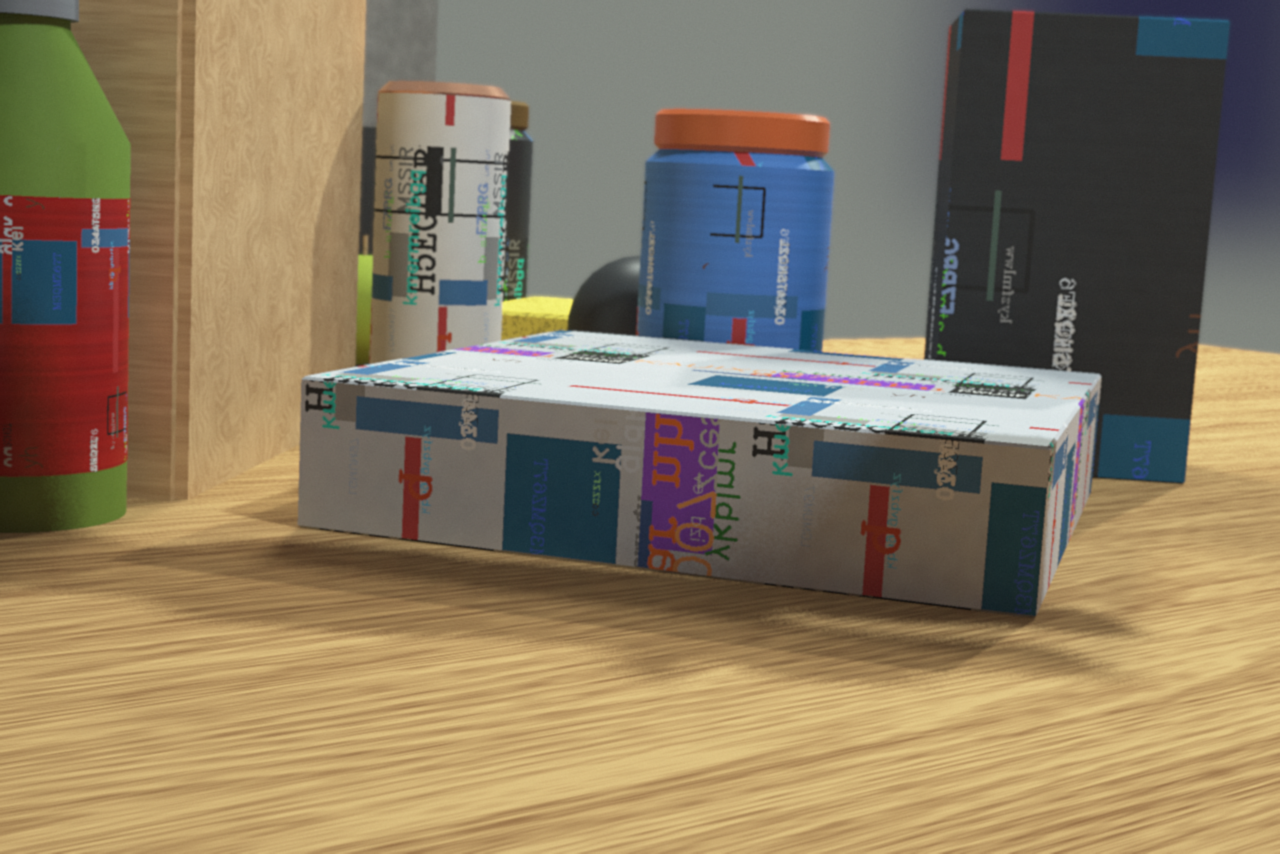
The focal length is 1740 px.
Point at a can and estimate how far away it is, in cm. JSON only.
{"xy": [438, 218], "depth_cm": 67.9}
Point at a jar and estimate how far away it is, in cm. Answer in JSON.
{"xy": [736, 229], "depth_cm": 64.0}
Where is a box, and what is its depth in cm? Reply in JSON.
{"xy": [1081, 213], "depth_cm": 63.0}
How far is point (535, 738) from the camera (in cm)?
31.1
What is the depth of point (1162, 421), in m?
0.637
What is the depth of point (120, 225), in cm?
46.8
